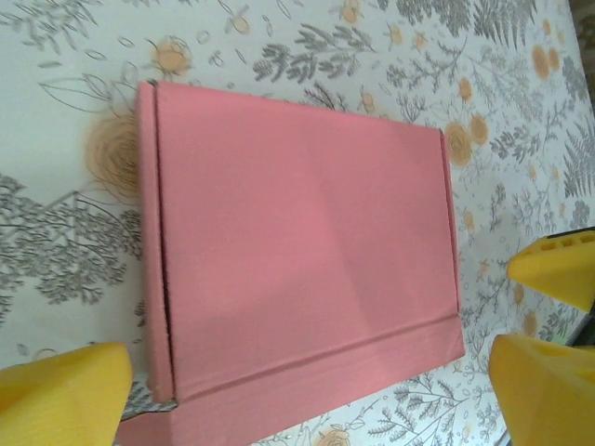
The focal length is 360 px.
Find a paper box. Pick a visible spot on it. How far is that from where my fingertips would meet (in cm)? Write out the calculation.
Where the fingertips would meet: pixel (307, 356), depth ≈ 9.4 cm
Paper box: pixel (302, 292), depth ≈ 17.8 cm
Forward = object depth - fingertip depth = 17.8 - 9.4 = 8.4 cm
Right of the fingertips ≈ -0.1 cm
Down from the fingertips ≈ -0.1 cm
Straight-line distance = √(forward² + right² + down²) = √(8.4² + (-0.1)² + (-0.1)²) = 8.4 cm
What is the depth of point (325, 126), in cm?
19.6
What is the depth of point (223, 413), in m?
0.150
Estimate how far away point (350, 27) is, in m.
0.250
